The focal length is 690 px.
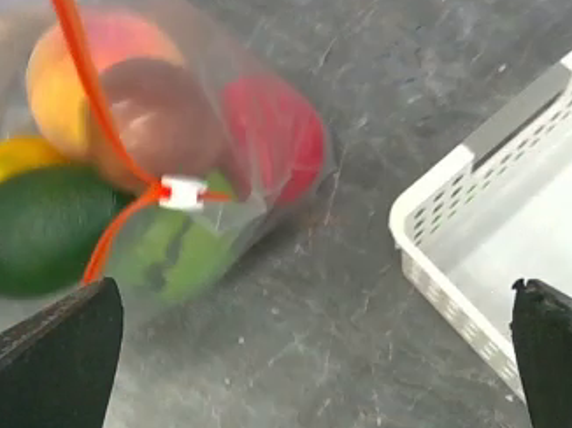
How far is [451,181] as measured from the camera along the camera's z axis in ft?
1.22

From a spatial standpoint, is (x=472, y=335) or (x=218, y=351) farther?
(x=218, y=351)

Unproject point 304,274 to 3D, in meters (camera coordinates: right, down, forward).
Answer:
(0.012, 0.039, 0.441)

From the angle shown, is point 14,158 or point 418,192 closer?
point 14,158

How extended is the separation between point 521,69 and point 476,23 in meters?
0.05

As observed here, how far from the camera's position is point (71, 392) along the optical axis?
0.12 meters

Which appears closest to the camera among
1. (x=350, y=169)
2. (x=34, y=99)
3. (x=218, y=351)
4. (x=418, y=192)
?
(x=34, y=99)

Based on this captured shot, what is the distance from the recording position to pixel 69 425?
12.0 centimetres

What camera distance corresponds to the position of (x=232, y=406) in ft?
1.36

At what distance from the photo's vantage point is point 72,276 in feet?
1.03

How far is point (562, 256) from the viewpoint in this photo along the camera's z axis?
42.4 centimetres

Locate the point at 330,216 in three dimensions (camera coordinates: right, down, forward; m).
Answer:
(0.030, 0.002, 0.453)

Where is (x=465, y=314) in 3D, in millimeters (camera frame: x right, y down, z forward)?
(96, 54, 363)

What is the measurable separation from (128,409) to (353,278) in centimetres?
16.0

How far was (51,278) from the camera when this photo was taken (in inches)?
12.30

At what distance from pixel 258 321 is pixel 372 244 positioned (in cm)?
8.8

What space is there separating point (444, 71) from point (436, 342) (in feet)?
0.64

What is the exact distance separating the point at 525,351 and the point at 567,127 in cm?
35.1

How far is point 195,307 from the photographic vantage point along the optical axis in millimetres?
441

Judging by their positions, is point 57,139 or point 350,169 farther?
point 350,169

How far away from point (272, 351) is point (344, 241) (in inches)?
3.32

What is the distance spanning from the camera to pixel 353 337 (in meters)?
0.42

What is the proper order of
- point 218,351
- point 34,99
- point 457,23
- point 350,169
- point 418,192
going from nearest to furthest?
point 34,99, point 418,192, point 218,351, point 350,169, point 457,23
